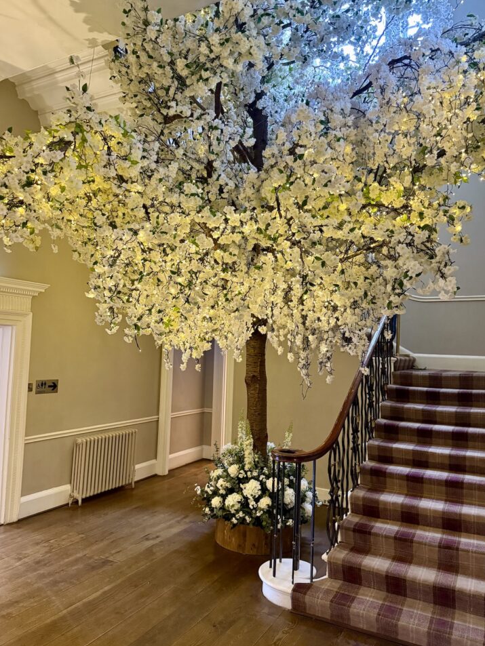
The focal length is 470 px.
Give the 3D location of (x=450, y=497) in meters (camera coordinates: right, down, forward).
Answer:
(1.57, 1.32, 3.55)

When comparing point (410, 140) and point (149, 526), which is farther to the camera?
point (149, 526)

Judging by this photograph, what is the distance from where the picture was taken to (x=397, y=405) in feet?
14.8

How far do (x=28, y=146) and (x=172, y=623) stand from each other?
9.41 ft

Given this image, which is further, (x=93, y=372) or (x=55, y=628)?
(x=93, y=372)

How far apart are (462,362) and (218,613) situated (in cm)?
426

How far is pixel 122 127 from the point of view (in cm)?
222

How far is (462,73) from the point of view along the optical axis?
244 cm

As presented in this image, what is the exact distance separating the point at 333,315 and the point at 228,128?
136 centimetres

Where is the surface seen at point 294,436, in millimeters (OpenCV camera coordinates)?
(663, 1440, 5959)

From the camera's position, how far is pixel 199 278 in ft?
10.1

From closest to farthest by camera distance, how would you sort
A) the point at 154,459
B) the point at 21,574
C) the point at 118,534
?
1. the point at 21,574
2. the point at 118,534
3. the point at 154,459

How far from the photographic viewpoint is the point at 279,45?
307 centimetres

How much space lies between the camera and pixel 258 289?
2.92 meters

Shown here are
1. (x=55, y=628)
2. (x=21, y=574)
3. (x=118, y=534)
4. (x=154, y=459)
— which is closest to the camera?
(x=55, y=628)

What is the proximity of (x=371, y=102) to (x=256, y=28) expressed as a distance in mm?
1037

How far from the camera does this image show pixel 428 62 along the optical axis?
2570mm

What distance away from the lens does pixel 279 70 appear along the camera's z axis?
11.2 feet

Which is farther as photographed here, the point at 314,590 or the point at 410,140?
the point at 314,590

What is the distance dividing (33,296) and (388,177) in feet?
12.1

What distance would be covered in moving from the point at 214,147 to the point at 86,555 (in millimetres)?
3389

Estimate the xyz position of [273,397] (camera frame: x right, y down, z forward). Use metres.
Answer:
(0.40, 0.97, 6.12)

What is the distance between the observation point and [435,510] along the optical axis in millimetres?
3383
